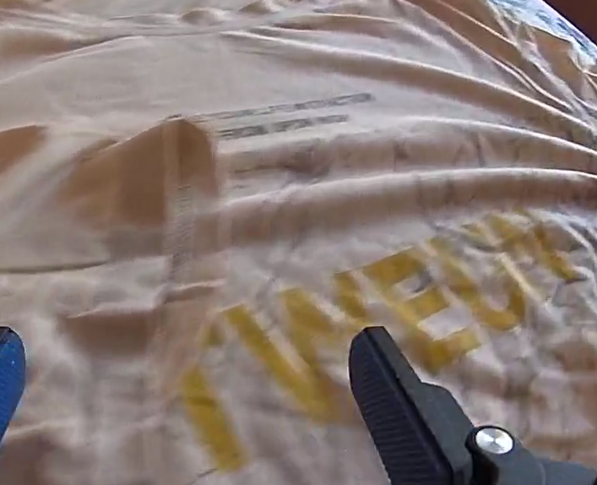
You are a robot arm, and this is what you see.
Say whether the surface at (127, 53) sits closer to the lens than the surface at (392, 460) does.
no
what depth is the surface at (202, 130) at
18 cm
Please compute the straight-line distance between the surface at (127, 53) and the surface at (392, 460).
20 cm
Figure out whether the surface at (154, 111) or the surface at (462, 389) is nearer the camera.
the surface at (462, 389)
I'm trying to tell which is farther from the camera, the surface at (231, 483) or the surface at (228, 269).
the surface at (228, 269)
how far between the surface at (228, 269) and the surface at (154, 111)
8 cm
